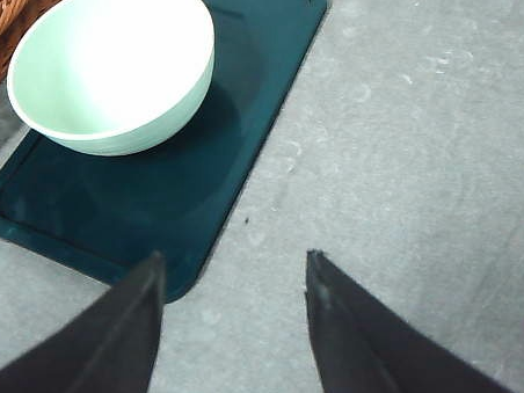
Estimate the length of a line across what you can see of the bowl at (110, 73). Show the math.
Physical span: about 12.5 cm
Edges: (9, 66), (212, 66)
Apparent span = 212 - 9 = 203 px
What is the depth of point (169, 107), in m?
0.289
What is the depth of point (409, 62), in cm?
35.8
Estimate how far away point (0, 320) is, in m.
0.313
